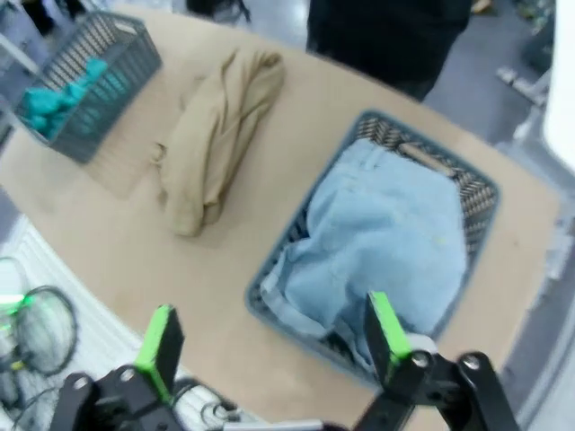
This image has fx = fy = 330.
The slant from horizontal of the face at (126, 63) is 85°.
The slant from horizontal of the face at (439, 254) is 13°.
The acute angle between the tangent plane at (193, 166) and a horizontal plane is 7°.
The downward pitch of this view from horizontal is 75°.
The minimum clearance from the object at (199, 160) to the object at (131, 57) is 0.125 metres.
